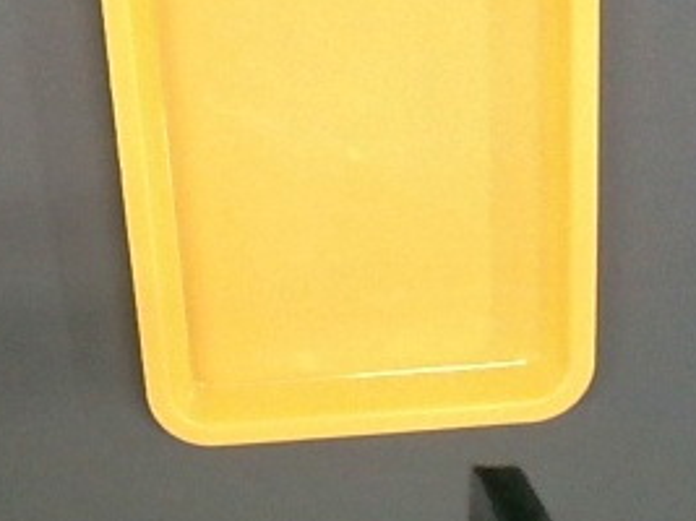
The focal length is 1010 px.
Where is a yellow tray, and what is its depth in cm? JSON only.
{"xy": [350, 40], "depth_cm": 56.9}
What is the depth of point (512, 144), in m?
0.584
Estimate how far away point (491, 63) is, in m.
0.572
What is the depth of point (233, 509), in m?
0.648
